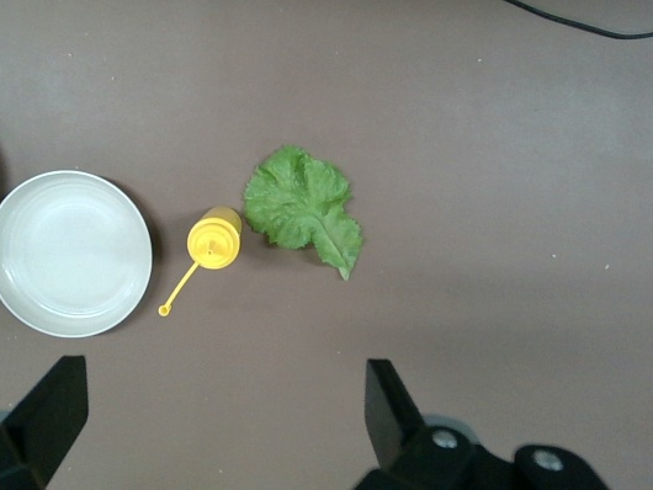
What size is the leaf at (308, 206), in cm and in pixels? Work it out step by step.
Actual span ≈ 14.4 cm
Edges: (251, 178), (360, 232)
Span in the image = sqrt((360 - 251)^2 + (232 - 178)^2) = 122 px
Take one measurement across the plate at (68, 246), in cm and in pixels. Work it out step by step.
Actual span ≈ 19.7 cm
Edges: (68, 171), (68, 336)
Span in the image = 336 - 171 = 165 px
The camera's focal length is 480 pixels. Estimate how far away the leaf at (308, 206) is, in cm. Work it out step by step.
Distance from the camera = focal length * actual span / span in the image = 480 * 14.4 / 122 = 56.7 cm
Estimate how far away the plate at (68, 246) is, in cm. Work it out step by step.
Distance from the camera = focal length * actual span / span in the image = 480 * 19.7 / 165 = 57.3 cm
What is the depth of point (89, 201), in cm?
56.8
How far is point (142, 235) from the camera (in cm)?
56.0
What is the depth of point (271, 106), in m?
0.565
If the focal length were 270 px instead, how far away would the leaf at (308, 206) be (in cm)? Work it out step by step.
Distance from the camera = focal length * actual span / span in the image = 270 * 14.4 / 122 = 31.9 cm
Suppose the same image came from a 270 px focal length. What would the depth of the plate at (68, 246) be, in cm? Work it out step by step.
Distance from the camera = focal length * actual span / span in the image = 270 * 19.7 / 165 = 32.2 cm
